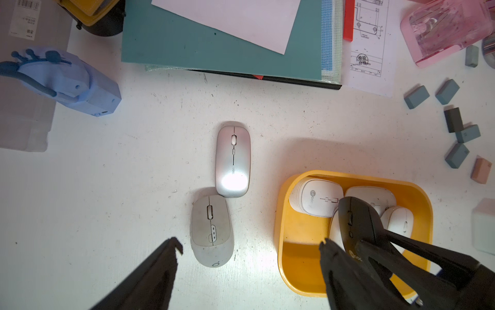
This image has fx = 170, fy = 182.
- Robot, is the white mouse at [212, 233] under 0.34 meters from your finger tips?
- Yes
- Please report the left/right offset of the storage box at [301, 230] from the gripper. Use m. Reply in plain English.
- Close to 0.095 meters to the right.
- fingers to the silver mouse at [232, 169] how far
Use m. Reply in plain English.
- About 0.182 meters from the silver mouse at [232, 169].
- What is the depth gap between the gripper fingertips and the storage box at [301, 230], along the approach direction only (m)? Reply in plain English.
- 0.153 meters or so.
